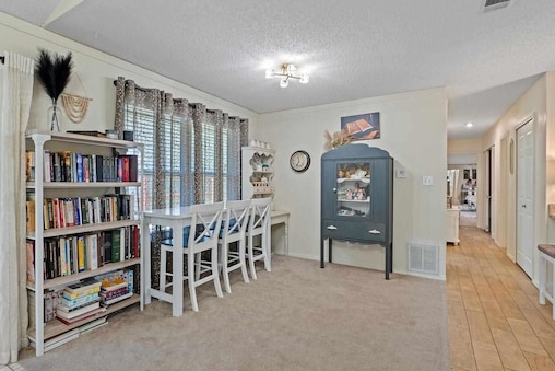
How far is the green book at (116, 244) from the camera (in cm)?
254.3
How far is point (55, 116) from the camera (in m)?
2.305
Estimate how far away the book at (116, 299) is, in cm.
254.1
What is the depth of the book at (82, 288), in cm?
233.2
